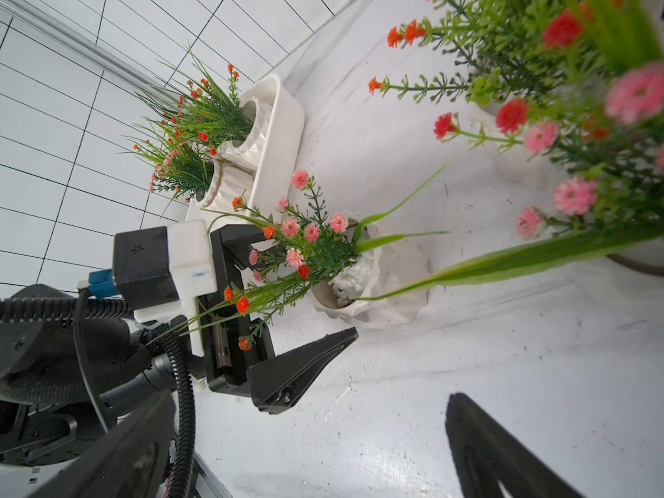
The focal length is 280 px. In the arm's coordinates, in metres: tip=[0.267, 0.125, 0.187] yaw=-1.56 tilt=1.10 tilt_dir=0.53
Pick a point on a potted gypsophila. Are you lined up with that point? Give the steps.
Potted gypsophila: pixel (631, 142)
Going straight down, the gripper lands at: (471, 395)
Offset right in the image: about 0.098 m
Offset up in the image: about 0.068 m
Image right, in the arm's axes = (cos(yaw), sin(yaw)) = (cos(-1.56), sin(-1.56)) = (0.011, -1.000)
Image up, in the arm's axes = (-sin(yaw), cos(yaw)) = (1.000, 0.011)
Move = offset right * image right + offset up * image up = 0.098 * (0.011, -1.000) + 0.068 * (1.000, 0.011) = (0.069, -0.097) m
New position = tip + move = (0.267, 0.125) + (0.069, -0.097) = (0.336, 0.028) m
Length of the move = sqrt(0.069^2 + (-0.097)^2) = 0.119 m
Lined up (within 0.02 m)? 0.119 >= 0.02, so no
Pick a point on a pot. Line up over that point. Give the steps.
Pot: pixel (399, 260)
Going straight down, the gripper lands at: (471, 395)
Offset right in the image: about -0.016 m
Offset up in the image: about 0.089 m
Image right, in the arm's axes = (cos(yaw), sin(yaw)) = (cos(-1.56), sin(-1.56)) = (0.011, -1.000)
Image up, in the arm's axes = (-sin(yaw), cos(yaw)) = (1.000, 0.011)
Move = offset right * image right + offset up * image up = -0.016 * (0.011, -1.000) + 0.089 * (1.000, 0.011) = (0.089, 0.017) m
New position = tip + move = (0.267, 0.125) + (0.089, 0.017) = (0.356, 0.142) m
Length of the move = sqrt(0.089^2 + 0.017^2) = 0.091 m
Lined up already (within 0.02 m)? 0.091 >= 0.02, so no
